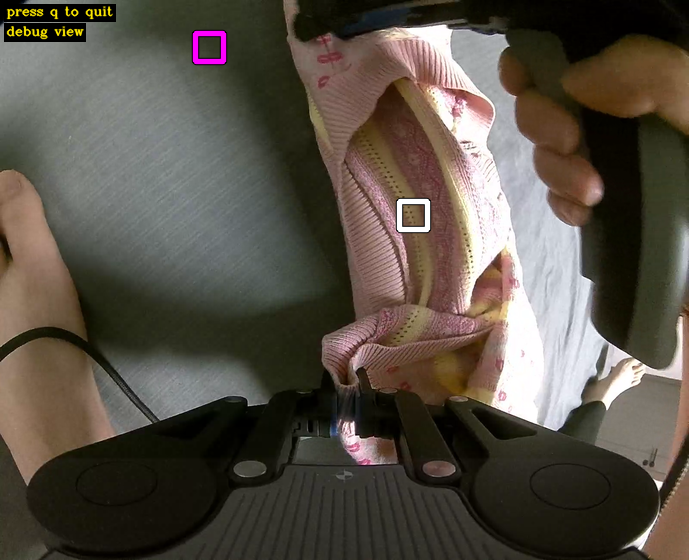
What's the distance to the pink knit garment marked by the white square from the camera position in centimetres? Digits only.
12.3

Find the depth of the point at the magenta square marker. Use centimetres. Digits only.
9.5

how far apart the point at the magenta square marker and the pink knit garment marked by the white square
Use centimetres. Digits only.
11.5

